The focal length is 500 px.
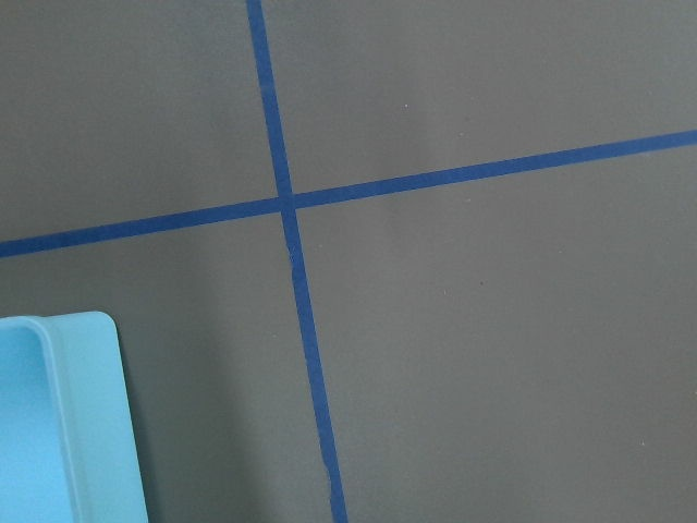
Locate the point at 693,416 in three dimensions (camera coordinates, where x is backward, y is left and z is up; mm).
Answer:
(-377, -260, -119)

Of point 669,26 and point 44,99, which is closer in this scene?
point 44,99

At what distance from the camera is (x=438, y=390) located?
14.19 inches

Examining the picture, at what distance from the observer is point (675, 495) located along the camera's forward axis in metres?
0.377

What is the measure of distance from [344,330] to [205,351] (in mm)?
97

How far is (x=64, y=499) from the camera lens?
33.6cm

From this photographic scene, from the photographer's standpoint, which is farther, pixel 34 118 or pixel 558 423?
pixel 558 423

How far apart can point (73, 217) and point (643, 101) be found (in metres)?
0.412

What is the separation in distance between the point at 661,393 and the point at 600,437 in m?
0.057

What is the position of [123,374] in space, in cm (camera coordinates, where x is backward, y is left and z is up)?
(-34.0, 15.2, -7.8)

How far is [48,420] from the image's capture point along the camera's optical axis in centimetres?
33.5

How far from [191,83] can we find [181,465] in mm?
262

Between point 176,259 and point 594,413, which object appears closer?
point 176,259

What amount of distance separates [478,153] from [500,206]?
0.135ft

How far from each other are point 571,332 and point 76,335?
0.325 metres

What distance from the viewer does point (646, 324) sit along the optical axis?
0.372m

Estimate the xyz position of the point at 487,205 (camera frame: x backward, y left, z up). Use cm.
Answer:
(-36.0, -9.9, 3.9)

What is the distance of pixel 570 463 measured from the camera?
1.213 feet

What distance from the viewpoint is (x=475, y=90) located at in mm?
358

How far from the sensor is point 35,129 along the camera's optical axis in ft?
1.093

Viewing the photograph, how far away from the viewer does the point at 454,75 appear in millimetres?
356
